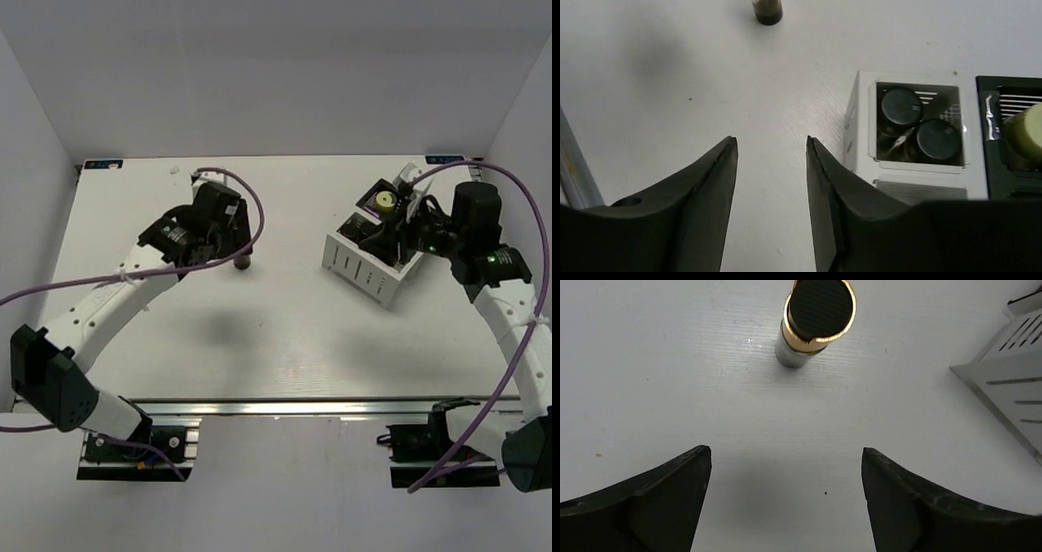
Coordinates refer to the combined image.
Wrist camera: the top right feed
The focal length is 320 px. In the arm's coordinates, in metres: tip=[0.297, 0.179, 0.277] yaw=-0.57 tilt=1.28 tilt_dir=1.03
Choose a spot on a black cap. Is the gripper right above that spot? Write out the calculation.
Black cap: pixel (902, 106)
Going straight down, the gripper lands at: (798, 204)
Gap right in the image ≈ 0.100 m
Gap up in the image ≈ 0.071 m
Image right, in the arm's axes = (cos(yaw), sin(yaw)) = (cos(-0.57), sin(-0.57)) = (0.842, -0.540)
Image up, in the arm's axes = (-sin(yaw), cos(yaw)) = (0.540, 0.842)
Move = gap right × image right + gap up × image up = 0.100 × (0.842, -0.540) + 0.071 × (0.540, 0.842) = (0.123, 0.006) m
New position = tip + move = (0.297, 0.179) + (0.123, 0.006) = (0.420, 0.185) m
Length of the move = √(0.123² + 0.006²) = 0.123 m
Lined up (within 0.02 m)? 0.123 ≥ 0.02, so no
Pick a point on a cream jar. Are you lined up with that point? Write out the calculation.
Cream jar: pixel (1029, 133)
Going straight down, the gripper lands at: (798, 204)
Gap right in the image ≈ 0.203 m
Gap up in the image ≈ 0.045 m
Image right, in the arm's axes = (cos(yaw), sin(yaw)) = (cos(-0.57), sin(-0.57)) = (0.842, -0.540)
Image up, in the arm's axes = (-sin(yaw), cos(yaw)) = (0.540, 0.842)
Move = gap right × image right + gap up × image up = 0.203 × (0.842, -0.540) + 0.045 × (0.540, 0.842) = (0.195, -0.072) m
New position = tip + move = (0.297, 0.179) + (0.195, -0.072) = (0.492, 0.107) m
Length of the move = √(0.195² + (-0.072)²) = 0.208 m
Lined up (within 0.02 m)? 0.208 ≥ 0.02, so no
